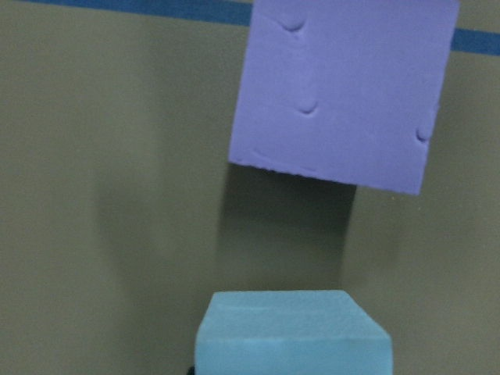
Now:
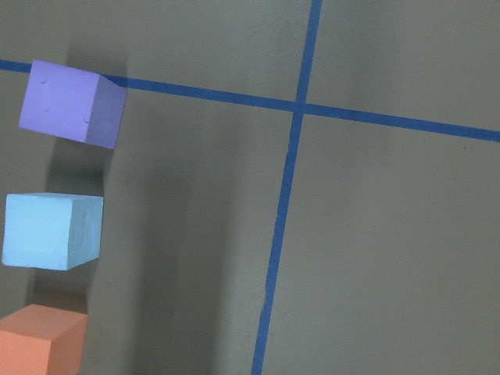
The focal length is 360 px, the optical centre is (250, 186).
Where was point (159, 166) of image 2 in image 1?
[455, 212]
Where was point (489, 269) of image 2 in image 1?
out of view
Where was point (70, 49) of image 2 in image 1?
out of view
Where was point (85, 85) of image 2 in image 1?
[421, 35]
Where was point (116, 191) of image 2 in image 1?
[362, 268]
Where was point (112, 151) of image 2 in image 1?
[355, 184]
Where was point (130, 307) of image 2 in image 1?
out of view
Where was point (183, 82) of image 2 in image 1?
out of view
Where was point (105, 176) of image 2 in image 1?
[338, 238]
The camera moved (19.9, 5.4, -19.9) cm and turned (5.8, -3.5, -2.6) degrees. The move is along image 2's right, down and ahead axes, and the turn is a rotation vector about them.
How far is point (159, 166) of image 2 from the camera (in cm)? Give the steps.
Same point in image 1: (455, 212)
Lens distortion: small
Corrected for the turn = (455, 212) rotated by (-5.8, 3.5, 2.6) degrees = (486, 261)
Shift in x = 486 − 159 = 327 px
Pixels from centre = 486 − 250 = 236 px
Depth = (focal length × move right − pixels from centre × move ahead) / shift = (360 × 19.9 − 236 × (-19.9)) / 327 = (7164 − (-4696.4)) / 327 = 11860.4 / 327 = 36.3 cm
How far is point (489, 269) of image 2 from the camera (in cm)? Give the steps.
Same point in image 1: out of view, so can't triangulate
Estimated depth ≈ 34.7 cm
